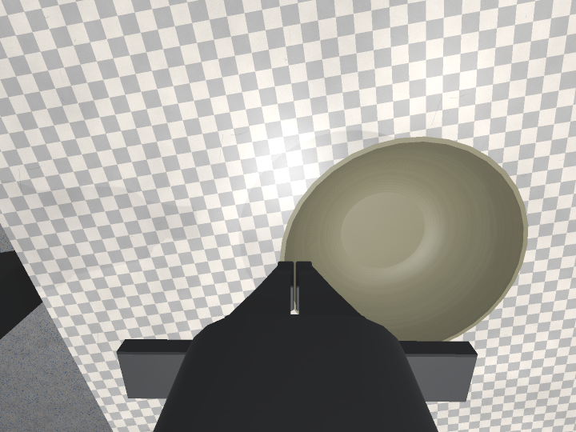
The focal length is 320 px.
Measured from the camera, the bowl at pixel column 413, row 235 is 10 inches away.
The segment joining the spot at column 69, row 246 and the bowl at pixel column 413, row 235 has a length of 11 inches.
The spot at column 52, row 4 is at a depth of 8 inches.
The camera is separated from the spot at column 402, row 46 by 9 inches.
